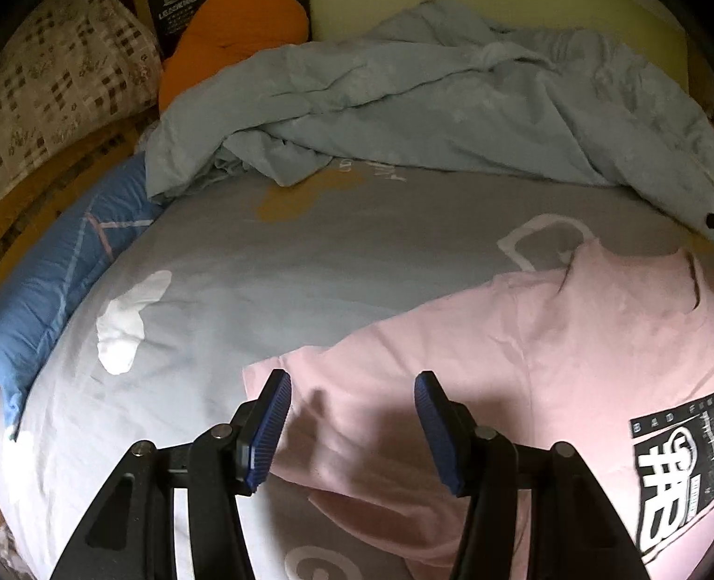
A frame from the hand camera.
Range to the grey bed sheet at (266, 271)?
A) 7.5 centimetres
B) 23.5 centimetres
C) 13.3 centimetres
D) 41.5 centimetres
B
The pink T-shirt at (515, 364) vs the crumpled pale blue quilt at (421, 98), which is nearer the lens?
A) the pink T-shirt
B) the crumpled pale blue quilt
A
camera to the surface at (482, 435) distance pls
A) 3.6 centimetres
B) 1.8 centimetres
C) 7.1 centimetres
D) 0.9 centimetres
C
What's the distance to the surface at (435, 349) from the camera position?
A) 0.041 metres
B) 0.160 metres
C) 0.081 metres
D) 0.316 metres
B
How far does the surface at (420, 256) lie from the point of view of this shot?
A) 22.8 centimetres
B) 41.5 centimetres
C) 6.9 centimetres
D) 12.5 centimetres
A
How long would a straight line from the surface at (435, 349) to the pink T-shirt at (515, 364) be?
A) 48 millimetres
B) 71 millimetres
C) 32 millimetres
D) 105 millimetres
A
